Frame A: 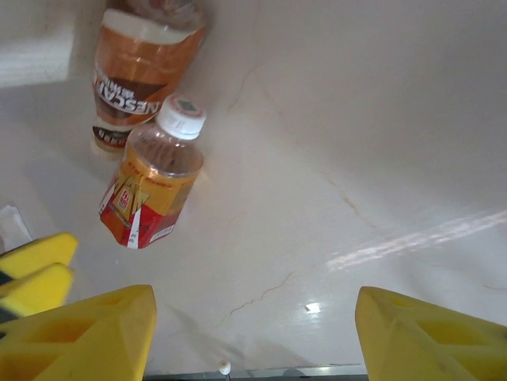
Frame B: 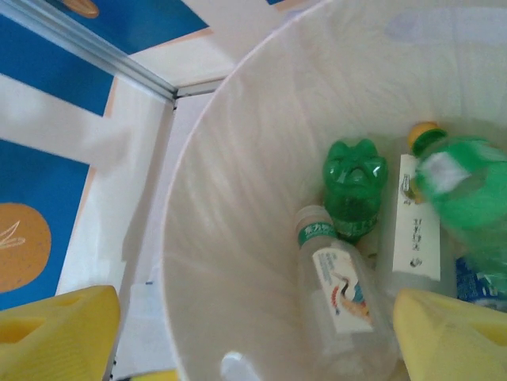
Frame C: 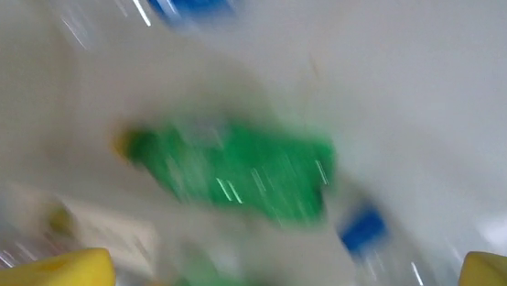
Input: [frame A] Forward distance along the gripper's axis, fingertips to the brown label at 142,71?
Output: 13.5 cm.
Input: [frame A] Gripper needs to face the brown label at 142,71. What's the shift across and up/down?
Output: Left by 7.0 cm, up by 5.2 cm.
